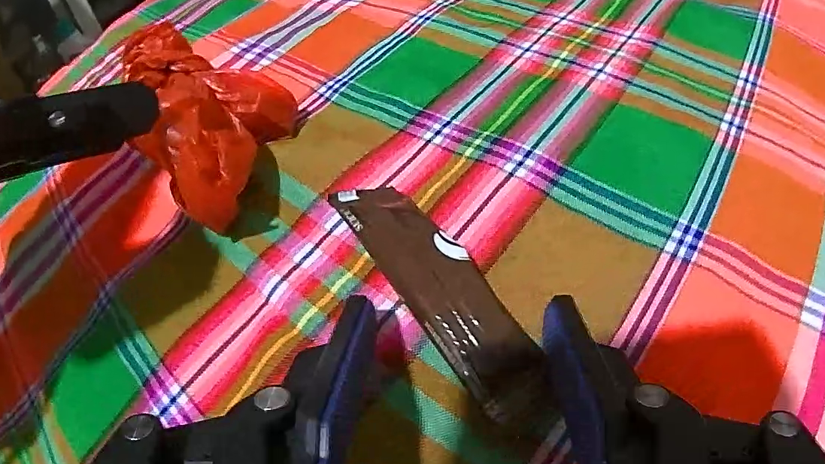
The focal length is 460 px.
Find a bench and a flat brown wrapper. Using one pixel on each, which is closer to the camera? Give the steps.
Bench: at (647, 156), depth ~ 15.6 cm
Flat brown wrapper: at (429, 268), depth ~ 13.0 cm
Comparison: 13.0 < 15.6
Closer to the camera: flat brown wrapper
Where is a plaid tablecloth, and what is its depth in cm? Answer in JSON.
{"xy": [745, 291], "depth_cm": 11.7}
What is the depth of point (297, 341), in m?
0.13
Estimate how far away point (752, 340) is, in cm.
10.8
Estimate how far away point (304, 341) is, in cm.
12.8
